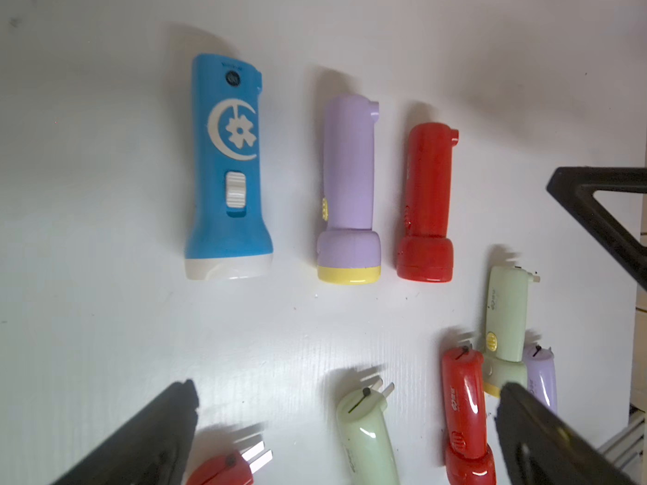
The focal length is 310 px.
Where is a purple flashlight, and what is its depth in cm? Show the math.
Pixel: (349, 246)
Edges: (348, 95), (348, 284)
Size in pixels = 284 - 95 = 189 px
Real size ≈ 11.9 cm
Depth = focal length × real size / size in pixels = 310 × 11.9 / 189 = 19.5 cm
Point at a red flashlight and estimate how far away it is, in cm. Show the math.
Pixel: (426, 246)
Edges: (424, 281), (431, 122)
Size in pixels = √((431 - 424)² + (281 - 122)²) = 159 px
Real size ≈ 11.9 cm
Depth = focal length × real size / size in pixels = 310 × 11.9 / 159 = 23.2 cm
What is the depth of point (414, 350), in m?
0.290
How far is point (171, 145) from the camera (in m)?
0.184
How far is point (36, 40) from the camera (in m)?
0.153
